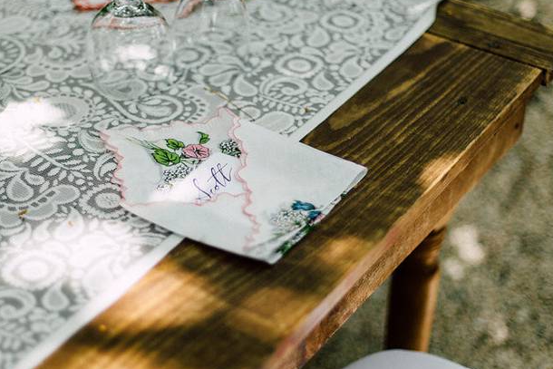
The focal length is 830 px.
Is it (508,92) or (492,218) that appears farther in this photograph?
(492,218)

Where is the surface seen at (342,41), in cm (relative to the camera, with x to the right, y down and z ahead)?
(10, -21, 121)

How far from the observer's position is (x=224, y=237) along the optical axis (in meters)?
0.88

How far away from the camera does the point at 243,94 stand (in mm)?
1098

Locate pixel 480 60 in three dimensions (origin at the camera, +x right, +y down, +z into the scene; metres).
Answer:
(0.29, -0.17, 1.18)

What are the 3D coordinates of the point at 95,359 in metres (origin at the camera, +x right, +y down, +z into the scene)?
(-0.17, 0.16, 0.76)

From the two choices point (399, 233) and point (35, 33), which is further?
point (35, 33)

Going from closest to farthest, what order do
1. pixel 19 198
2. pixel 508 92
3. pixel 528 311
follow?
pixel 19 198 < pixel 508 92 < pixel 528 311

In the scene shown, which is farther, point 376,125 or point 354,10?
point 354,10

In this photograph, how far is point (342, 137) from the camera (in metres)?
1.03

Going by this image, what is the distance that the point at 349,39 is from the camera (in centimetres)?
122

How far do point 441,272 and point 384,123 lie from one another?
1018 millimetres

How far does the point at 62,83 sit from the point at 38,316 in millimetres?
411

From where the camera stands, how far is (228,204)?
92 centimetres

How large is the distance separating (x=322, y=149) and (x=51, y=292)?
14.7 inches

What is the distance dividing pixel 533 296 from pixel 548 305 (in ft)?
0.12

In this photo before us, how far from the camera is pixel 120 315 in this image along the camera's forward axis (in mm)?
799

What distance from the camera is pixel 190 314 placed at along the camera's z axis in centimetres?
80

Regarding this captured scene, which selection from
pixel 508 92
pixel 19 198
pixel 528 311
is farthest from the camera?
pixel 528 311

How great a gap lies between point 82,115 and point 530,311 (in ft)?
4.09

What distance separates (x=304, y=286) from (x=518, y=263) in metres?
1.31

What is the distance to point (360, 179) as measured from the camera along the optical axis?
0.96 metres

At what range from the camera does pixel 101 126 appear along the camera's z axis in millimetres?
1028
